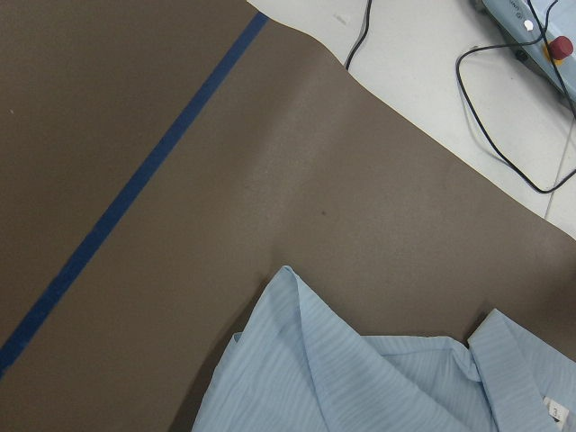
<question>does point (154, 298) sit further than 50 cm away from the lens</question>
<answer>no</answer>
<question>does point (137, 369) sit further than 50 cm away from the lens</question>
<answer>no</answer>
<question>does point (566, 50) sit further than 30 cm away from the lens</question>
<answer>yes</answer>
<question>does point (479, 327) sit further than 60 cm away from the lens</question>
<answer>no</answer>
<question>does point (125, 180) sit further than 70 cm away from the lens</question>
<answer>no</answer>
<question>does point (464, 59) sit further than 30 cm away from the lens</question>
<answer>yes</answer>
